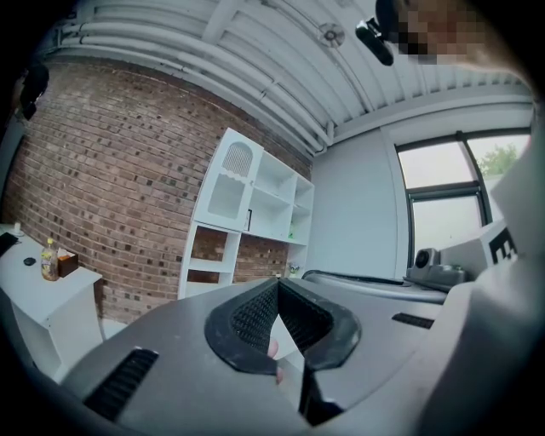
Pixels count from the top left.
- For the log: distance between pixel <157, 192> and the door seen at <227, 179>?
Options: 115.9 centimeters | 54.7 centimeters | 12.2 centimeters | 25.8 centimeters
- 54.7 centimeters
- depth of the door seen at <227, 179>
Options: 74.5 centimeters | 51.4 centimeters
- 74.5 centimeters
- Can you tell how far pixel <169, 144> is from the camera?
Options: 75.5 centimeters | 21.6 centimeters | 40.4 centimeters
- 75.5 centimeters
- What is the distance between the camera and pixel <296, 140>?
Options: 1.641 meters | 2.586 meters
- 1.641 meters
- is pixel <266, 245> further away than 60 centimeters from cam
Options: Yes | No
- Yes
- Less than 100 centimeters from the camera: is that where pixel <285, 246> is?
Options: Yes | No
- No
